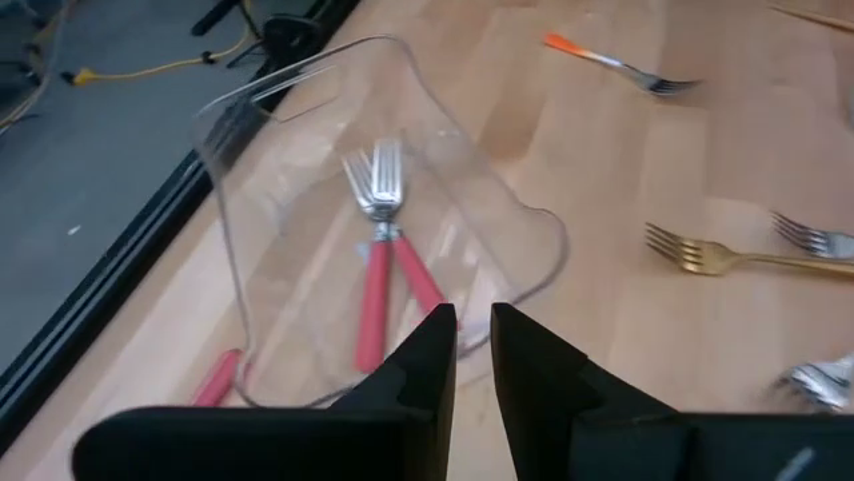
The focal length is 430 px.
[request] For a loop over y counting down from height-1 in top-left-origin pixel coordinates, which is reached first, the gold fork located at x=703, y=258 or the orange-handled fork located at x=662, y=87?
[reply] the gold fork
[request] If I poke the gold fork located at x=703, y=258 on its left side, will it slide toward the centre of the photo?
[reply] no
[request] If you had to point to where the gold fork located at x=703, y=258 isn't, would you point right or left of centre?
[reply] left
[request] Relative to the orange-handled fork located at x=662, y=87, is a rightward gripper move in the camera view a move toward or away from it?
[reply] toward
